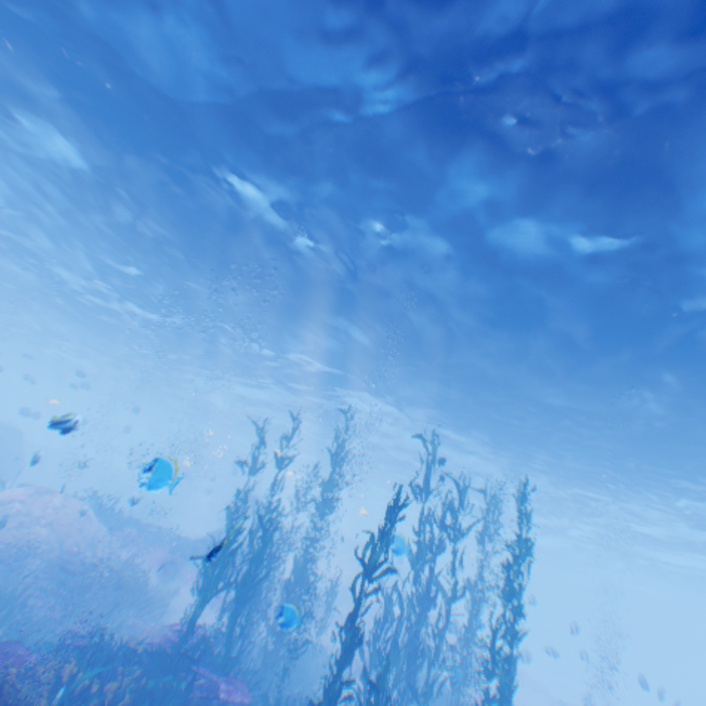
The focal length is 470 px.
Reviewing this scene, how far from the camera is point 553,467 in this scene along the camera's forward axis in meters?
27.8

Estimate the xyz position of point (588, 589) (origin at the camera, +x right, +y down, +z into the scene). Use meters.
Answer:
(39.60, 39.22, 79.95)

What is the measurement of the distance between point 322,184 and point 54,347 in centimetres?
3851

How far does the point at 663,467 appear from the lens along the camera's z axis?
73.3 ft

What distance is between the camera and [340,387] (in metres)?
27.3

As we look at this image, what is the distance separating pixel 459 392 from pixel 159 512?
3145cm

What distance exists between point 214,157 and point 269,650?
14010 millimetres

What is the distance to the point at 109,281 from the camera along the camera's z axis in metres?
24.1

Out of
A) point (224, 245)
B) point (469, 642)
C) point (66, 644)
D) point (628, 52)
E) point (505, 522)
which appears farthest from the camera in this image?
point (505, 522)

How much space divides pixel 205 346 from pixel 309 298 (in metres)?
12.0

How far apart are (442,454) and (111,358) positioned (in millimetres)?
26455

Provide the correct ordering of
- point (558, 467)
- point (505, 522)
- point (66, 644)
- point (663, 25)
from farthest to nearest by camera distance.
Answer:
point (505, 522) → point (558, 467) → point (66, 644) → point (663, 25)

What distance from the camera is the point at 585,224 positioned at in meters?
10.6

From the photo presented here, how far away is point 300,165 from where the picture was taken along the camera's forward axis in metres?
12.1

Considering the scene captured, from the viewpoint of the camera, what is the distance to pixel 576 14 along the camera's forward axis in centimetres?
685

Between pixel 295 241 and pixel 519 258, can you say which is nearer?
pixel 519 258

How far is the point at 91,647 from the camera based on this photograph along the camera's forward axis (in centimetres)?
1184

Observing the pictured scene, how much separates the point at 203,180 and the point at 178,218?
117 inches

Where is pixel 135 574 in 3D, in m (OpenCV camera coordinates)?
(-8.79, 8.95, 21.14)

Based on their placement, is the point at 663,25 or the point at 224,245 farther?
the point at 224,245

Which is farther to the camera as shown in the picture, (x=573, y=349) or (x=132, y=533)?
(x=132, y=533)

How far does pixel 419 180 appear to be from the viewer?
36.7 feet

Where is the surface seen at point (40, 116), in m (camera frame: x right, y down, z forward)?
(-9.01, -6.94, 14.05)
